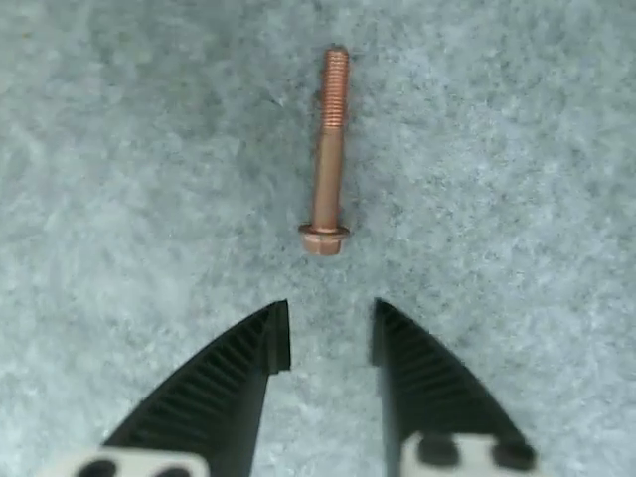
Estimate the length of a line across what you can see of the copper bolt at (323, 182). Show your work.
Real size: about 7.5 cm
Endpoints: (323, 254), (325, 52)
Apparent size = sqrt((325 - 323)^2 + (254 - 52)^2) = 202 px
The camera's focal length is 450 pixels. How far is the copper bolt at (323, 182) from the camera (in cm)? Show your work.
Distance from the camera = focal length * real size / apparent size = 450 * 7.5 / 202 = 16.7 cm
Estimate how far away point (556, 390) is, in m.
0.207
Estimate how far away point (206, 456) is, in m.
0.078
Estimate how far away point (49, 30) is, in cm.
16.8
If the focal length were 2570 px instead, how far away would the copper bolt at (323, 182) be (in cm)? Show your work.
Distance from the camera = focal length * real size / apparent size = 2570 * 7.5 / 202 = 95.4 cm
